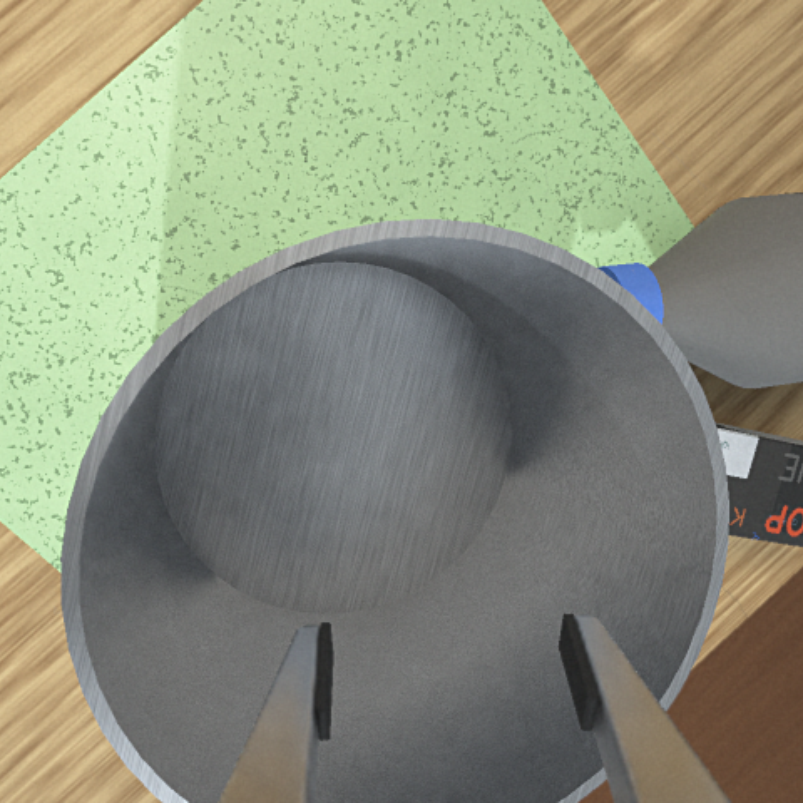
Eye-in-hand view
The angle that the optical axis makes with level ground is 73 deg.
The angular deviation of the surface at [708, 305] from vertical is 60 deg.
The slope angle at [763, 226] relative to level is 58 deg.
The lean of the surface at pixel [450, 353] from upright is 90 deg.
